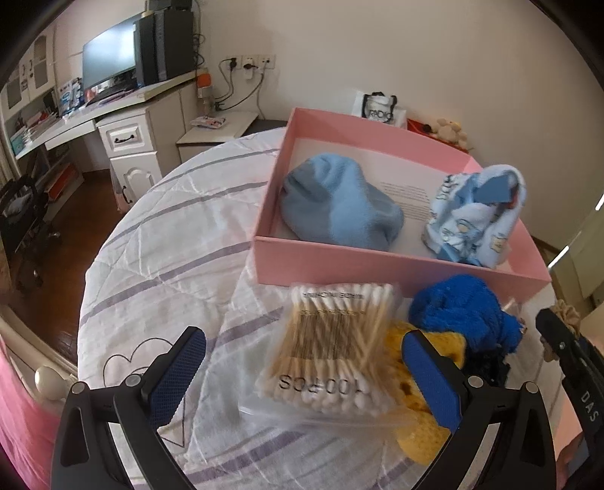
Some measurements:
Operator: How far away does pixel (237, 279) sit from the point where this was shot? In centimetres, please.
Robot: About 15.6 cm.
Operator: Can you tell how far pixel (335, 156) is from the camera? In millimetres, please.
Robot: It's 190 mm away.
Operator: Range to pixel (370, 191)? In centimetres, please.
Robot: About 17.6 cm.
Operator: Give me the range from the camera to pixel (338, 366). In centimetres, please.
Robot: It's about 10.6 cm away.
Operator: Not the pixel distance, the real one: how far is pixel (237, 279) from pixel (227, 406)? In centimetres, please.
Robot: Roughly 8.4 cm.
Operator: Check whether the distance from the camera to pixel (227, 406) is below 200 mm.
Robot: yes
